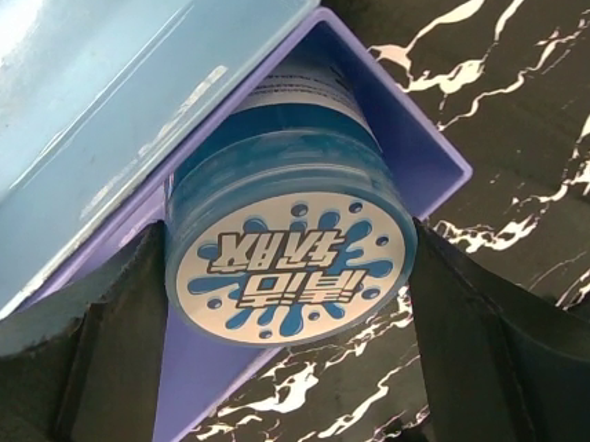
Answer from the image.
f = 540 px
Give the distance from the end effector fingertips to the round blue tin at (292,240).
About 1.1 in.

